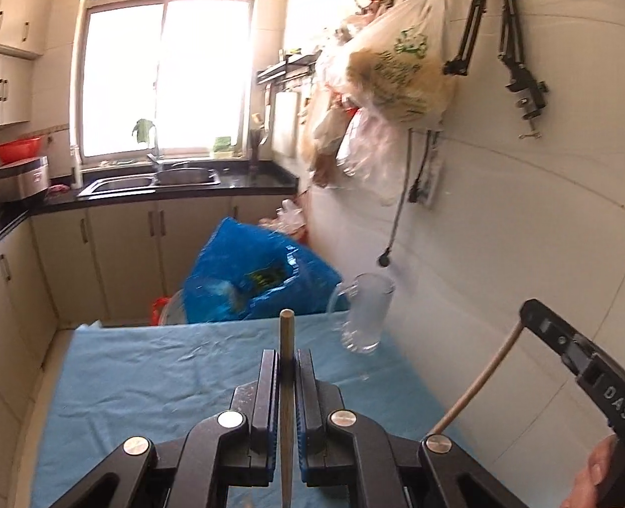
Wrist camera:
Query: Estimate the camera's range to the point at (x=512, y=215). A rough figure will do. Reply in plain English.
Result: Roughly 0.5 m.
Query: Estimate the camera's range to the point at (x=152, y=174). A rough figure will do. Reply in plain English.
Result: Roughly 1.6 m.
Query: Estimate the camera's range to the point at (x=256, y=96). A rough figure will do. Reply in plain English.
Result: Roughly 1.7 m.
